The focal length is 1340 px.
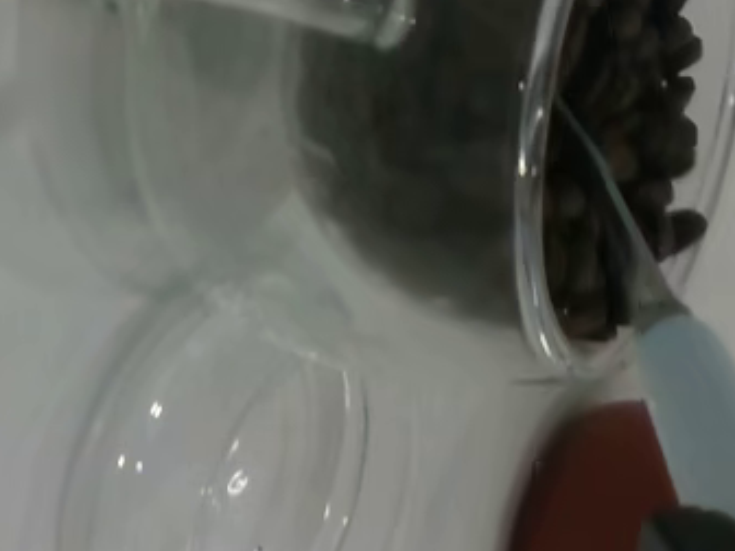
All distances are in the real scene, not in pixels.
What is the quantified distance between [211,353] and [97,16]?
0.072 metres

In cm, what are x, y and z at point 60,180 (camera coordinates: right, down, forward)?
(-4.8, -1.5, 20.9)

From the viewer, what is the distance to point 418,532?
0.347 m

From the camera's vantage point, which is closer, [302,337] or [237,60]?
[237,60]

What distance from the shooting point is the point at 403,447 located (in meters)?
0.329

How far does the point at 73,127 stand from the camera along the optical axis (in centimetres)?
20.9

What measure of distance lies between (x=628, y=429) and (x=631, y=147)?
198 mm

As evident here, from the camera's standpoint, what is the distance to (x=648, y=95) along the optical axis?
21.7cm

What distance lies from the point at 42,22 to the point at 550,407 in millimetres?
243

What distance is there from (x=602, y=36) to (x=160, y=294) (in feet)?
0.287

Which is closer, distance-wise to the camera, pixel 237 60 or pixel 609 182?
pixel 609 182

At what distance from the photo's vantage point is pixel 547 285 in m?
0.196

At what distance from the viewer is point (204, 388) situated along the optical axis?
0.253m

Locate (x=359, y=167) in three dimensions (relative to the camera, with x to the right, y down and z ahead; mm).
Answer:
(-1, -16, 203)

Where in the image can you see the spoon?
[709, 416]

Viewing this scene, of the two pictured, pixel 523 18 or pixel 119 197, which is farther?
pixel 119 197

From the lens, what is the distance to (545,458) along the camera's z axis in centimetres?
40.9

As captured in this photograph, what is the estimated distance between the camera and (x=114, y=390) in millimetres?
231
